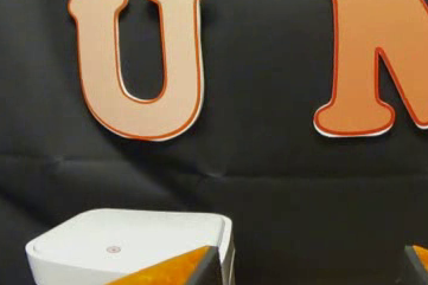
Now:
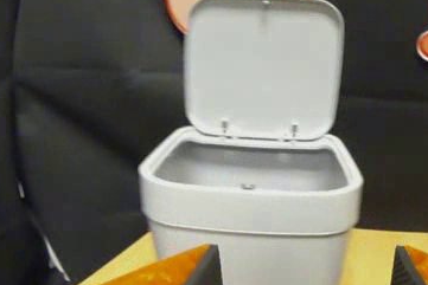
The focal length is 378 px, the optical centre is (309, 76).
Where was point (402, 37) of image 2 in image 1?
[298, 114]
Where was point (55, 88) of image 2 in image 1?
out of view
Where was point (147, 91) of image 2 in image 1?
[71, 177]
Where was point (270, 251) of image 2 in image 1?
out of view
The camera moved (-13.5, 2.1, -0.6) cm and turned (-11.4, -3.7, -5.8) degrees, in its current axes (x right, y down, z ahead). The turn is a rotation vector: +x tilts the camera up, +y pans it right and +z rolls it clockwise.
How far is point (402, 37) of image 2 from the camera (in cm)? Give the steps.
In image 1: (298, 114)
Lens distortion: too large to triangulate
Depth ≈ 61.5 cm
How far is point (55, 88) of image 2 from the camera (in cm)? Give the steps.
In image 1: out of view, so can't triangulate
Depth ≈ 69.4 cm
